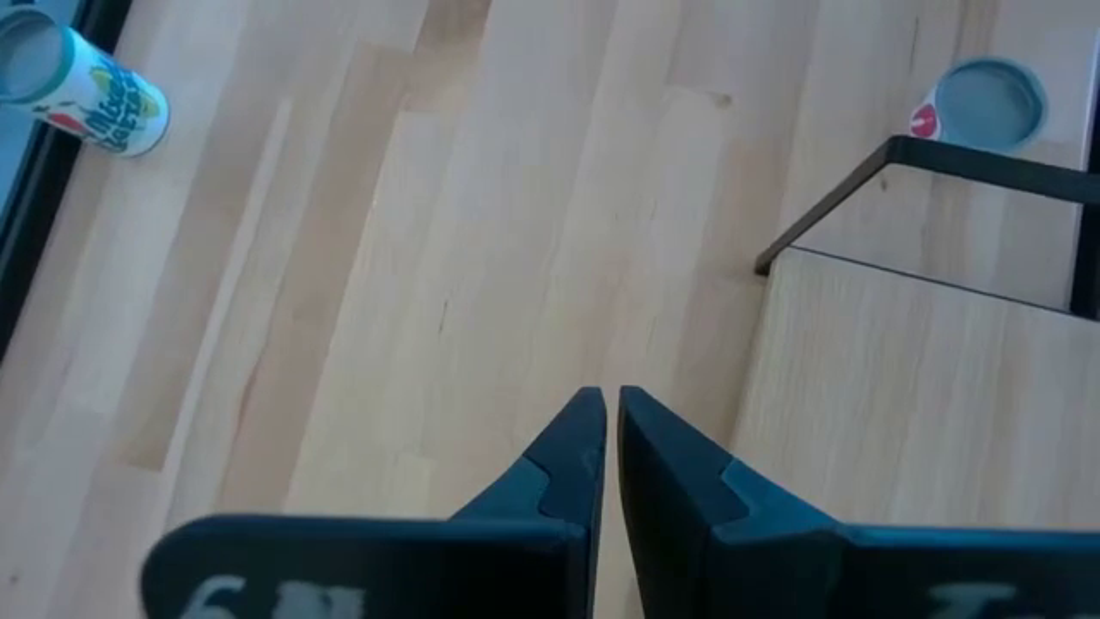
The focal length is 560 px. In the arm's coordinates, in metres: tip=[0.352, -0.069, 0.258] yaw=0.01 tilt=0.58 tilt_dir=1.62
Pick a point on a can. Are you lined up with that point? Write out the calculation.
Can: at (66, 83)
Spot straight below the gripper: (582, 435)
Error right in the picture ~ -0.326 m
Error up in the picture ~ 0.217 m
Picture right, in the arm's axes = (cos(yaw), sin(yaw)) = (cos(0.01), sin(0.01)) = (1.000, 0.010)
Picture up, in the arm's axes = (-sin(yaw), cos(yaw)) = (-0.010, 1.000)
Move = error right * picture right + error up * picture up = -0.326 * (1.000, 0.010) + 0.217 * (-0.010, 1.000) = (-0.328, 0.214) m
New position = tip + move = (0.352, -0.069) + (-0.328, 0.214) = (0.024, 0.145) m
Distance to move = sqrt((-0.328)**2 + 0.214**2) = 0.392 m
Lined up (within 0.02 m)? 0.392 >= 0.02, so no
